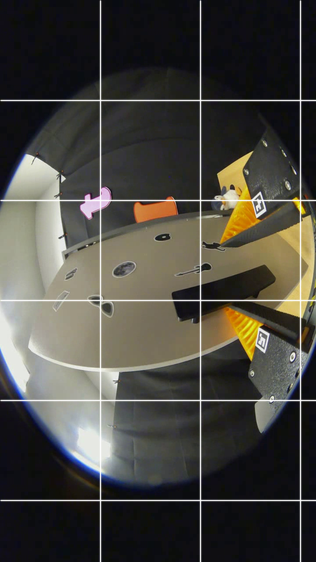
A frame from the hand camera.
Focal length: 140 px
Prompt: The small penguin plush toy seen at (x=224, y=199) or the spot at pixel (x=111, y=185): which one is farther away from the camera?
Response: The spot at pixel (x=111, y=185) is further.

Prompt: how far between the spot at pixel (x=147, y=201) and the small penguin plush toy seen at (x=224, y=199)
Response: Close to 512 millimeters.

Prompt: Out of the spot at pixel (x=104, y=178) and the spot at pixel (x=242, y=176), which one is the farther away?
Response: The more distant is the spot at pixel (x=104, y=178).

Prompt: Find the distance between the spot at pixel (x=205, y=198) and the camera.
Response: I'd estimate 803 millimeters.

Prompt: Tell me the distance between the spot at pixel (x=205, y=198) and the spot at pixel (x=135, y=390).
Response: Around 1687 millimeters.

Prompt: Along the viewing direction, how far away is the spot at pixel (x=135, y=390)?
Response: The camera is 996 millimeters from the spot at pixel (x=135, y=390).

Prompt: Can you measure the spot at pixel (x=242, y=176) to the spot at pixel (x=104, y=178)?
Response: Roughly 913 millimeters in a straight line.

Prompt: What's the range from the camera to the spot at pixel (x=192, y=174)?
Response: The camera is 723 millimeters from the spot at pixel (x=192, y=174).

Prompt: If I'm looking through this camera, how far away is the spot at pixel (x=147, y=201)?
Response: Approximately 788 millimeters.

